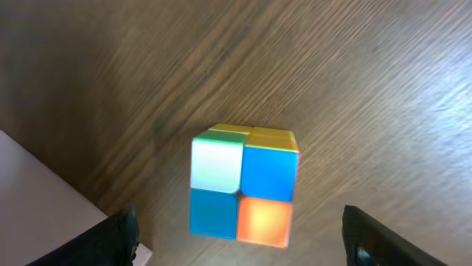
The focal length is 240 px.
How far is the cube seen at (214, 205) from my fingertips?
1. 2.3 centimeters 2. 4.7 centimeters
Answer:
1. 2.3 centimeters
